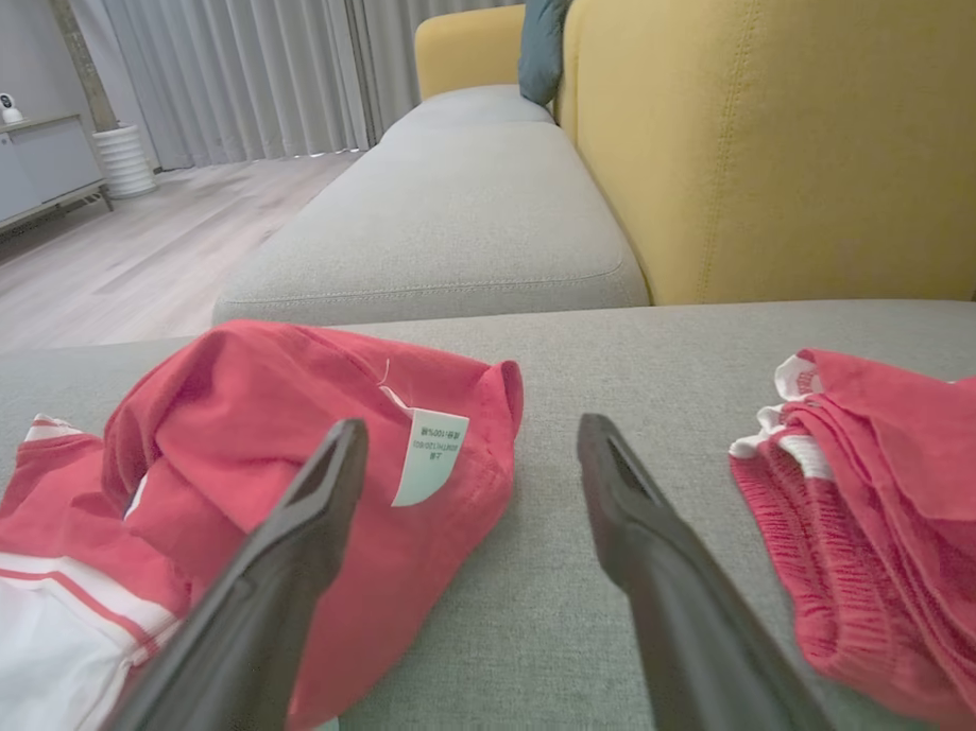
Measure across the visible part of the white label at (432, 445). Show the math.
Real size: about 3.2 cm
Opposite edges: (425, 498), (438, 411)
Size in pixels = sqrt((438 - 425)^2 + (498 - 411)^2) = 88 px
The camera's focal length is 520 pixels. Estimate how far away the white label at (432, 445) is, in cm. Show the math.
Depth = focal length * real size / size in pixels = 520 * 3.2 / 88 = 18.9 cm
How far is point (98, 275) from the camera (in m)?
1.890
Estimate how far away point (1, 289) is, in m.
1.911
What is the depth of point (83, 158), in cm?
262.1
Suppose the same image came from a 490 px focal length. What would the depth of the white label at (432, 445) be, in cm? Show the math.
Depth = focal length * real size / size in pixels = 490 * 3.2 / 88 = 17.8 cm
